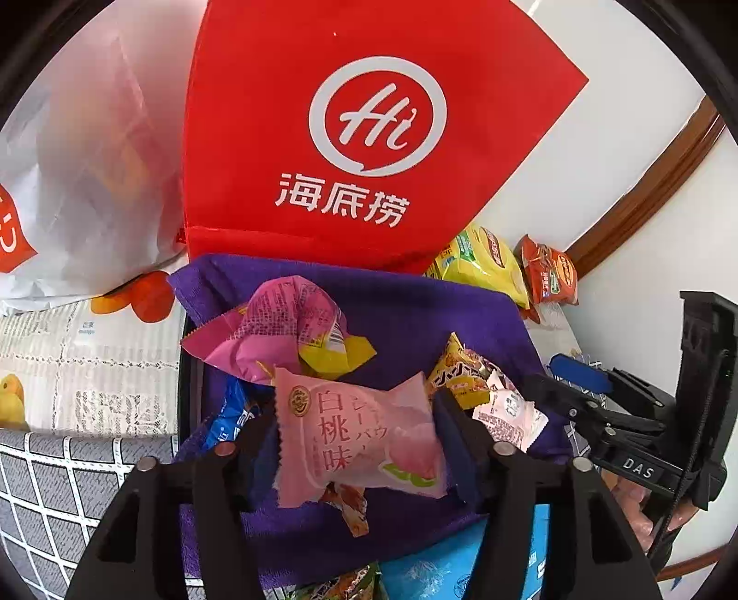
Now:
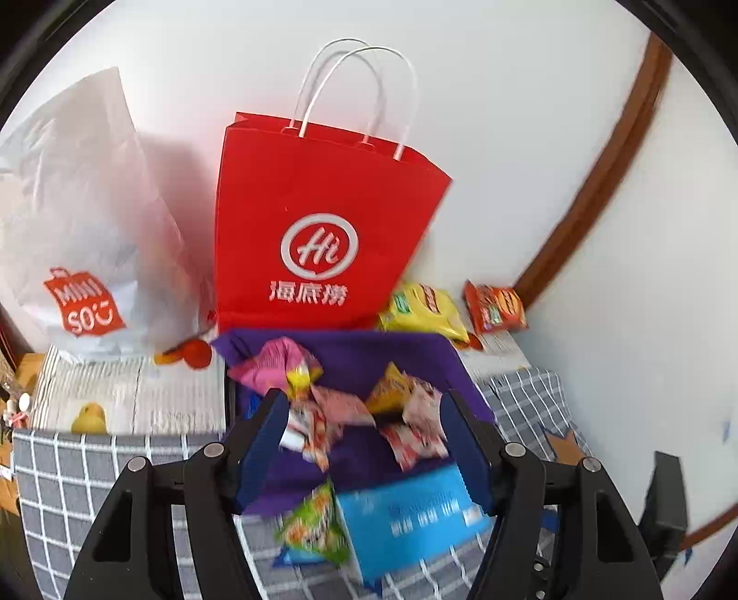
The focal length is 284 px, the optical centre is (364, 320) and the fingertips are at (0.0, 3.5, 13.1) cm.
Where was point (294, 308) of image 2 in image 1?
[317, 224]
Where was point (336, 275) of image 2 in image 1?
[399, 173]
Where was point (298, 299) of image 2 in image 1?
[325, 210]
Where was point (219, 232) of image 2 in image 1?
[198, 70]
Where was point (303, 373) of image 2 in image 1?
[330, 343]
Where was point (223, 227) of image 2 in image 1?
[210, 62]
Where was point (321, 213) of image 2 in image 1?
[393, 57]
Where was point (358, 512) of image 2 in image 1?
[416, 596]
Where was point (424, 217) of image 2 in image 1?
[548, 113]
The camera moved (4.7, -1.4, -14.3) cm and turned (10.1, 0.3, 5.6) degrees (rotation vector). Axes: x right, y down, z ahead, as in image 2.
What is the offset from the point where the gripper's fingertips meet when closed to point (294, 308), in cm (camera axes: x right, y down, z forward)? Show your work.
Match in image 1: (317, 224)
Lens distortion: small
With the camera's turn undone = (317, 224) rotated by (-10.1, -0.3, -5.6) degrees = (311, 282)
Shift in y = 282 - 308 = -26 px
Pixels from centre = 282 - 320 = -38 px
Depth = (focal length × move down - pixels from centre × move ahead) / shift = (284 × (-1.4) - (-38) × (-14.3)) / (-26) = (-397.6 - 543.4) / (-26) = -941 / (-26) = 36.2 cm
Right of the camera ≈ -9.1 cm
Down from the camera ≈ -1.6 cm
Offset = (right, down, depth) - fingertips = (-9.1, -1.6, 36.2) - (0.0, 3.5, 13.1) = (-9.1, -5.1, 23.1) cm
Between the fingers? no
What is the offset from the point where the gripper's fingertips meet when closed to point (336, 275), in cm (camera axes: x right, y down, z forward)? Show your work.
Match in image 1: (399, 173)
Lens distortion: significant, but it mostly cancels in the depth
With the camera's turn undone = (399, 173) rotated by (-10.1, -0.3, -5.6) degrees = (384, 229)
Shift in x = 384 - 336 = 48 px
Pixels from centre = 384 - 364 = 20 px
Depth = (focal length × move right - pixels from centre × move ahead) / shift = (284 × 4.7 - 20 × (-14.3)) / 48 = (1334.8 - (-286)) / 48 = 1620.8 / 48 = 33.8 cm
Right of the camera = (x - centre x) × depth / focal length = (336 - 364) × 33.8 / 284 = -3.3 cm
Down from the camera = (y - centre y) × depth / focal length = (275 - 320) × 33.8 / 284 = -5.4 cm
Offset = (right, down, depth) - fingertips = (-3.3, -5.4, 33.8) - (0.0, 3.5, 13.1) = (-3.3, -8.9, 20.7) cm
Between the fingers? no
